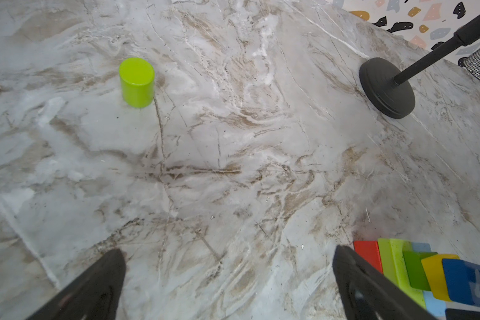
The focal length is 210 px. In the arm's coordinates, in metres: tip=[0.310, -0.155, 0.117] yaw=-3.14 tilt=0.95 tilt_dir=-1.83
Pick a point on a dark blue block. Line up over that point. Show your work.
Dark blue block: at (467, 277)
Where the gripper would land: (186, 256)
Offset right in the picture ~ 0.208 m
Offset up in the picture ~ -0.014 m
Picture right, in the arm's axes = (cos(yaw), sin(yaw)) = (cos(-3.14), sin(-3.14)) = (-1.000, -0.002)
Picture up, in the arm's axes = (-sin(yaw), cos(yaw)) = (0.002, -1.000)
Move = offset right * picture right + offset up * picture up = 0.208 * (-1.000, -0.002) + (-0.014) * (0.002, -1.000) = (-0.208, 0.014) m
New position = tip + move = (0.310, -0.155) + (-0.208, 0.014) = (0.102, -0.141) m
Distance to move = sqrt((-0.208)**2 + 0.014**2) = 0.208 m
Lined up before moving (within 0.02 m)? 0.208 >= 0.02, so no
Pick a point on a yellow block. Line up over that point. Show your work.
Yellow block: at (432, 263)
Where the gripper would land: (186, 256)
Offset right in the picture ~ 0.204 m
Offset up in the picture ~ -0.005 m
Picture right, in the arm's axes = (cos(yaw), sin(yaw)) = (cos(-3.14), sin(-3.14)) = (-1.000, -0.002)
Picture up, in the arm's axes = (-sin(yaw), cos(yaw)) = (0.002, -1.000)
Move = offset right * picture right + offset up * picture up = 0.204 * (-1.000, -0.002) + (-0.005) * (0.002, -1.000) = (-0.204, 0.005) m
New position = tip + move = (0.310, -0.155) + (-0.204, 0.005) = (0.106, -0.150) m
Distance to move = sqrt((-0.204)**2 + 0.005**2) = 0.204 m
Lined up before moving (within 0.02 m)? 0.204 >= 0.02, so no
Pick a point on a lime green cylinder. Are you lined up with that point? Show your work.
Lime green cylinder: at (137, 72)
Where the gripper would land: (186, 256)
Offset right in the picture ~ -0.063 m
Offset up in the picture ~ 0.142 m
Picture right, in the arm's axes = (cos(yaw), sin(yaw)) = (cos(-3.14), sin(-3.14)) = (-1.000, -0.002)
Picture up, in the arm's axes = (-sin(yaw), cos(yaw)) = (0.002, -1.000)
Move = offset right * picture right + offset up * picture up = -0.063 * (-1.000, -0.002) + 0.142 * (0.002, -1.000) = (0.063, -0.142) m
New position = tip + move = (0.310, -0.155) + (0.063, -0.142) = (0.373, -0.297) m
Distance to move = sqrt(0.063**2 + (-0.142)**2) = 0.155 m
Lined up (within 0.02 m)? 0.155 >= 0.02, so no
